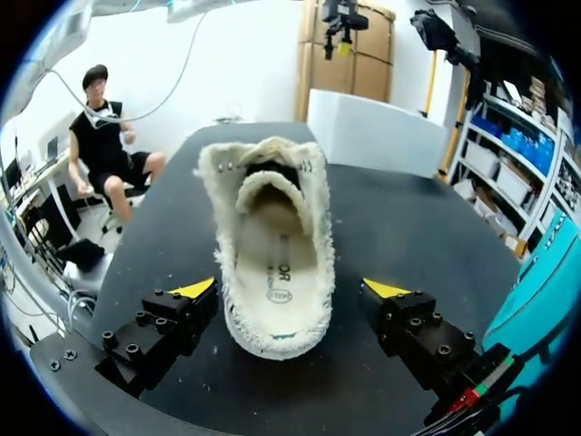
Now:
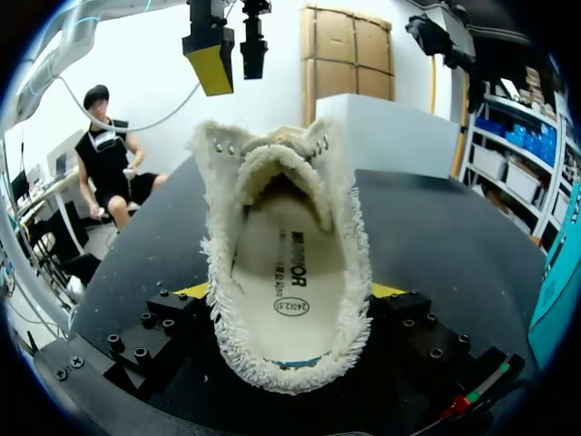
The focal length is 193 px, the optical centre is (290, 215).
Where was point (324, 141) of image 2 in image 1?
[309, 164]
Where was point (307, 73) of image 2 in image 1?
[304, 56]
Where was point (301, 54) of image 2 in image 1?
[300, 37]
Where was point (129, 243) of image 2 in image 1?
[138, 239]
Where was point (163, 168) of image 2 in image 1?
[154, 146]
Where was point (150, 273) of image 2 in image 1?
[161, 267]
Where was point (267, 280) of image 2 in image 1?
[261, 275]
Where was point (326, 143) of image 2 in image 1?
[310, 167]
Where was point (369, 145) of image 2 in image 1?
[356, 144]
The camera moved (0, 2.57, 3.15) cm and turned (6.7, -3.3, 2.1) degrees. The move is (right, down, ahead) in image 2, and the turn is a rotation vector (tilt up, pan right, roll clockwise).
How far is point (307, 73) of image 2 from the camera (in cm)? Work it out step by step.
Same point in image 1: (304, 56)
Lens distortion: too large to triangulate
Depth ≈ 112.6 cm
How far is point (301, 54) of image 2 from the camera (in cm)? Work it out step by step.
Same point in image 1: (300, 37)
Lens distortion: too large to triangulate
Depth ≈ 108.7 cm
